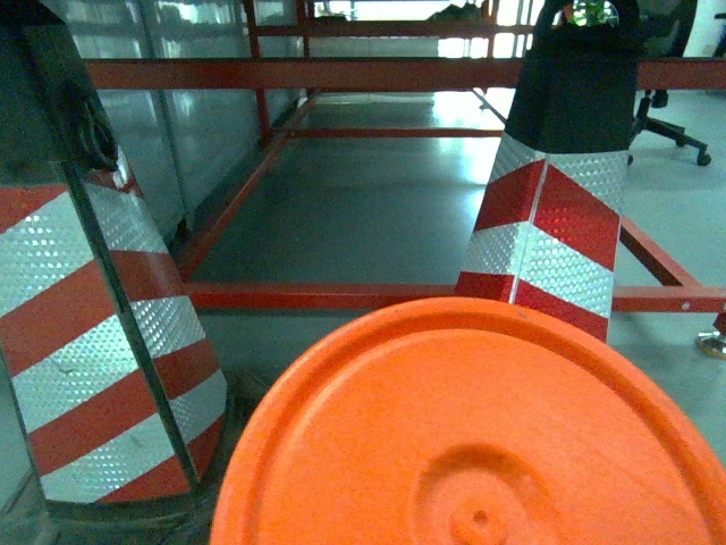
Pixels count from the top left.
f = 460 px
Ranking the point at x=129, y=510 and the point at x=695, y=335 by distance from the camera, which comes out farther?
the point at x=695, y=335
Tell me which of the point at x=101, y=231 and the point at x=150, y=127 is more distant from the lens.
the point at x=150, y=127
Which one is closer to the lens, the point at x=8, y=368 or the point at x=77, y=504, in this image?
the point at x=8, y=368
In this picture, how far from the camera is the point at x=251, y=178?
159.6 centimeters
